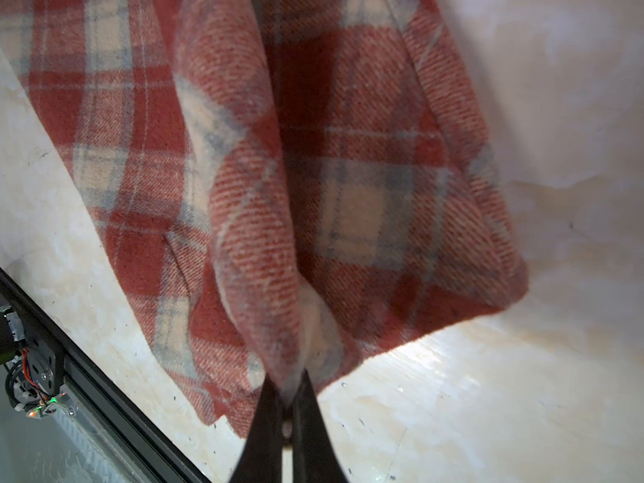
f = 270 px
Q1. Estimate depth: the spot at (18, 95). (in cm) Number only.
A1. 24.9

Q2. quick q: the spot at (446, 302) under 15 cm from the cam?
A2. yes

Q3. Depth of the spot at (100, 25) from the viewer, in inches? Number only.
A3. 6.5

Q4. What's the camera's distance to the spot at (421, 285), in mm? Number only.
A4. 125

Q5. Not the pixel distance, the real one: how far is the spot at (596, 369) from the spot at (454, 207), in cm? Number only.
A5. 8.4

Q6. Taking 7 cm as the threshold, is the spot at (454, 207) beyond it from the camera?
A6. yes

